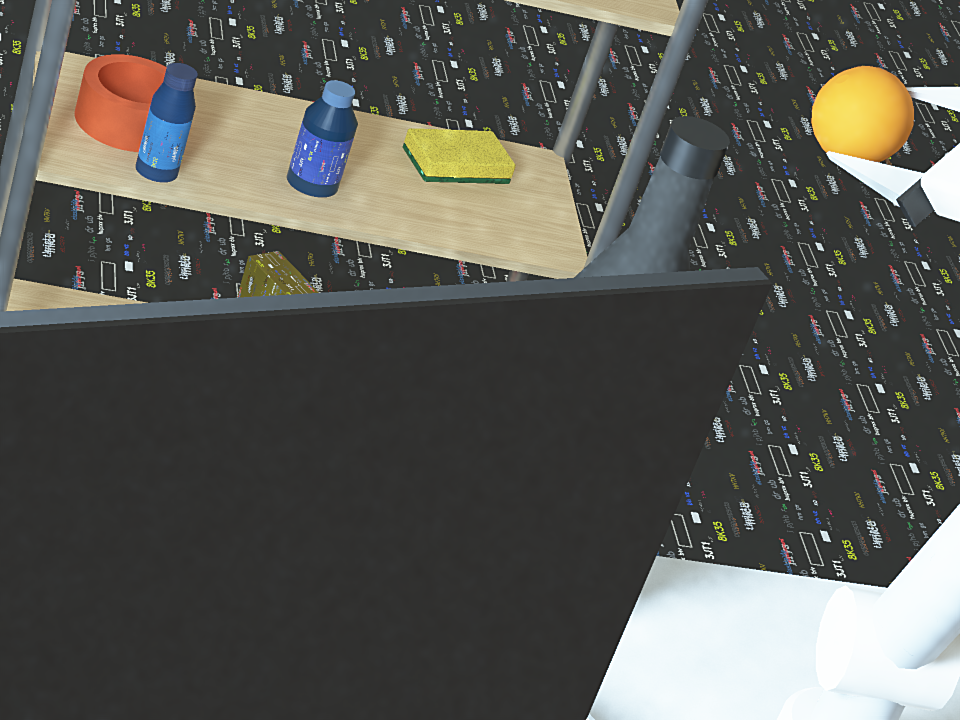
Seen from the camera, pixel (430, 538) lies at a depth of 0.725 meters.
From where the picture was taken, pixel (121, 371) is about 0.628 meters away.
Along the camera's viewing axis, pixel (946, 140) is 3.757 meters out.
The camera is separated from pixel (483, 599) by 0.755 meters.
The distance between the lens and pixel (704, 261) is 3.265 meters.
The depth at pixel (98, 136) is 2.499 meters.
